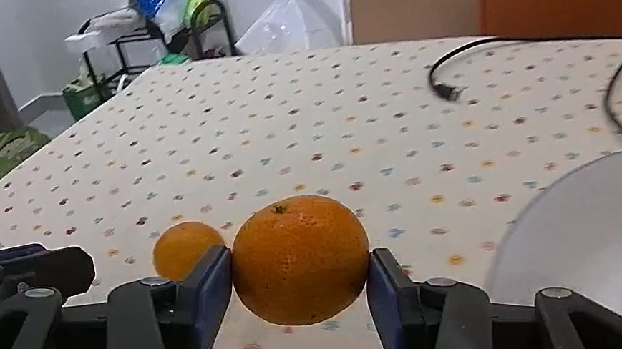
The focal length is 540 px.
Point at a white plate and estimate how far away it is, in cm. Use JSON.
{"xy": [610, 187], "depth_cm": 22.2}
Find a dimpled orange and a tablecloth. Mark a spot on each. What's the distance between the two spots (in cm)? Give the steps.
Dimpled orange: pixel (300, 260), depth: about 12.5 cm
Tablecloth: pixel (288, 130), depth: about 40.9 cm
Gap in the image plane: about 3.3 cm
Depth gap = 40.9 - 12.5 = 28.4 cm
Straight-line distance = sqrt(gap in the image plane^2 + depth gap^2) = sqrt(3.3^2 + 28.4^2) = 28.6 cm
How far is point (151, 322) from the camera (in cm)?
8.2
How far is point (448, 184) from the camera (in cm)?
30.6
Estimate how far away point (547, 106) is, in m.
0.357
